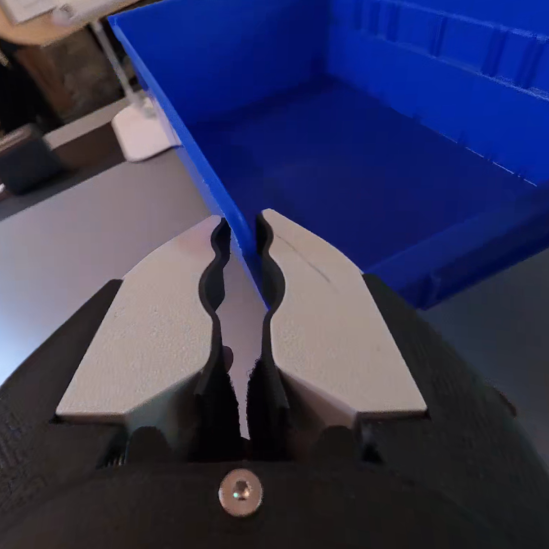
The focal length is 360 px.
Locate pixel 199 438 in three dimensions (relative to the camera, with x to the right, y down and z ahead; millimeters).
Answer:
(-45, 91, 212)

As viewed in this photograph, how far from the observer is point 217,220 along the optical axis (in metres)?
0.116

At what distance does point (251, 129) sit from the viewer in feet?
1.068

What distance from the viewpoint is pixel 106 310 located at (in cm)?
8.2

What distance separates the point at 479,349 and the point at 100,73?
125.51 inches

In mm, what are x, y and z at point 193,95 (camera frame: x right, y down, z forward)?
(-79, -172, 326)

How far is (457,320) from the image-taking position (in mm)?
240

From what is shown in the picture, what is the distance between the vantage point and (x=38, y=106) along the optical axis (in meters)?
1.662

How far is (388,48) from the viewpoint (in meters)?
0.290

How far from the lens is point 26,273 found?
35.0 centimetres

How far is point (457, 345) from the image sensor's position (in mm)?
231

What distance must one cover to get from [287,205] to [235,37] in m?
0.179

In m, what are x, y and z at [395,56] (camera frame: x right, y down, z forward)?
(0.095, -0.178, 0.288)

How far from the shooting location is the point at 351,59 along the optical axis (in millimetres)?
333
